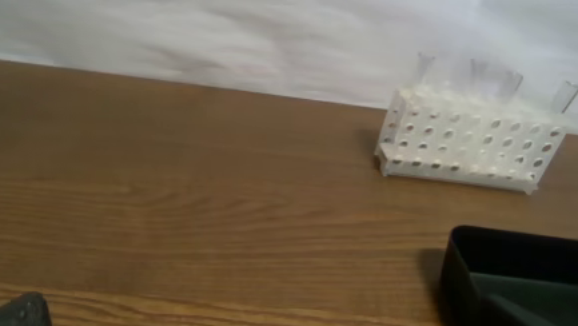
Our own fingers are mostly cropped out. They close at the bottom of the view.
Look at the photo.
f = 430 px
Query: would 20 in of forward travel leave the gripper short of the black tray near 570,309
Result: No.
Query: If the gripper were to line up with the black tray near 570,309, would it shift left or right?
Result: right
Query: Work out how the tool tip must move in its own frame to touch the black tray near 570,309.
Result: Right: 9.4 in / down: 7.3 in / forward: 7.8 in.
